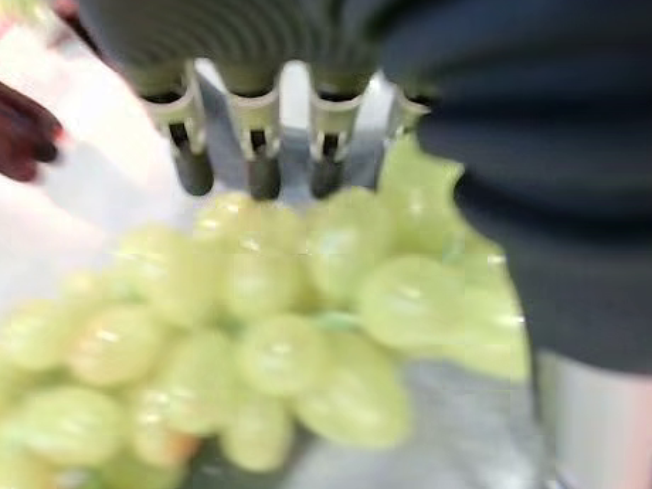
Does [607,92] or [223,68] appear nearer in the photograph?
[607,92]

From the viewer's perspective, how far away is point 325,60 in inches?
3.31

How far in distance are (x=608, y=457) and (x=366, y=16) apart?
0.074 meters

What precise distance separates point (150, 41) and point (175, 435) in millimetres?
97

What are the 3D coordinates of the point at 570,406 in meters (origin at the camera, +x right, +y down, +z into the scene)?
(0.037, 0.025, 0.068)

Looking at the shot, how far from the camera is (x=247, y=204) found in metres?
0.157

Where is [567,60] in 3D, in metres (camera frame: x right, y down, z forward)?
(0.023, -0.017, 0.047)

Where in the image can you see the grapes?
(243,349)

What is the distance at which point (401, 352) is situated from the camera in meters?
0.122

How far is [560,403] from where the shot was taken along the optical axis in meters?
0.070

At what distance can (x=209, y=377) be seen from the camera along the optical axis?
0.116 metres

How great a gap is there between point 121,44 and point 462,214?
0.212 feet

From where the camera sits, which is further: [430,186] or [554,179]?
[430,186]

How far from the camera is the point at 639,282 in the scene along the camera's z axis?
0.051m

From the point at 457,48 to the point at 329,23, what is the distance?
0.023 meters

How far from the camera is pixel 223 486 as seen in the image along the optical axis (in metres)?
0.144

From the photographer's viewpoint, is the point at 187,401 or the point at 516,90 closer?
the point at 516,90

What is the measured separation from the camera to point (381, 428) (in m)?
0.114
